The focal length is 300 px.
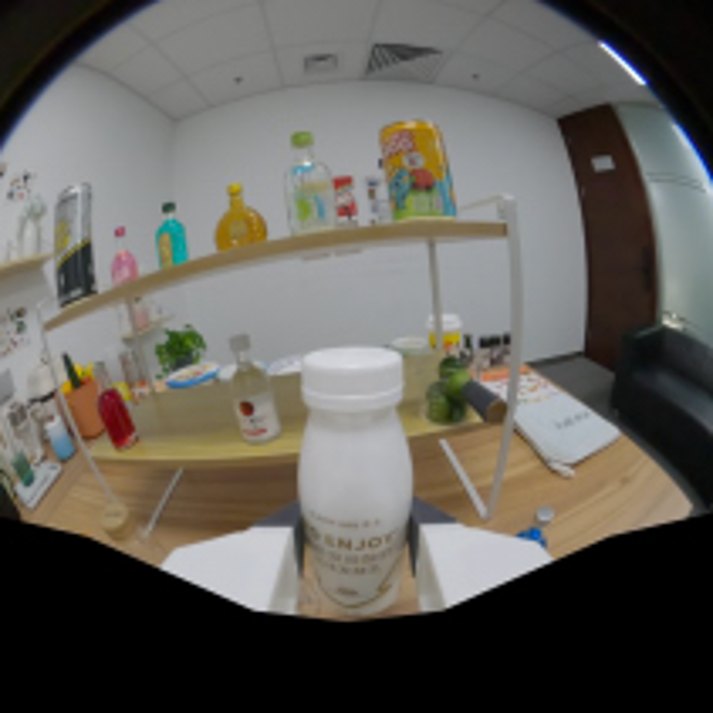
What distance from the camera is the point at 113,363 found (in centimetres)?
60.6

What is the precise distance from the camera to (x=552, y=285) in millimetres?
2147

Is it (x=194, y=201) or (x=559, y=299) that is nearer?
(x=194, y=201)

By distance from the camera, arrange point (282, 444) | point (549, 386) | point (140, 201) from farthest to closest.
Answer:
point (140, 201) → point (549, 386) → point (282, 444)

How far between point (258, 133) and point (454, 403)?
2.289 m

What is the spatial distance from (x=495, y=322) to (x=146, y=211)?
2.673 m

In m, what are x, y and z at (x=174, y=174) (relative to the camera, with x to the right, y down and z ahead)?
(-1.386, -1.409, 1.596)

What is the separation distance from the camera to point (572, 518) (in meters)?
0.253

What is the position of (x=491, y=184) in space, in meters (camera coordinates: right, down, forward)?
(1.072, -1.353, 1.848)

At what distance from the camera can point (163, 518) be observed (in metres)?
0.330

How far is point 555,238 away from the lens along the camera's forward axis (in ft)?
6.613

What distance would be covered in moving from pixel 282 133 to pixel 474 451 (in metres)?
2.240

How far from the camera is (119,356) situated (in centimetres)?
60.9

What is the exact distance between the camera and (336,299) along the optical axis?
2.033 metres

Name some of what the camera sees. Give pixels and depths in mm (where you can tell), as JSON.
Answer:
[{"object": "red label", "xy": [255, 403], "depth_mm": 239}, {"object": "two-level wooden shelf", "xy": [292, 251], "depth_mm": 189}, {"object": "white plastic bottle", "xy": [353, 474], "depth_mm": 89}, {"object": "red bottle", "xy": [116, 420], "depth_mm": 237}, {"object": "orange cup", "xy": [82, 407]}, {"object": "brown door", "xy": [613, 214]}]

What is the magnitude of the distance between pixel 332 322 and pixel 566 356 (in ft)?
7.467

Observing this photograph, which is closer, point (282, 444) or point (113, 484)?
point (282, 444)

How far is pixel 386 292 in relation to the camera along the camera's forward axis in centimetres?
204.9
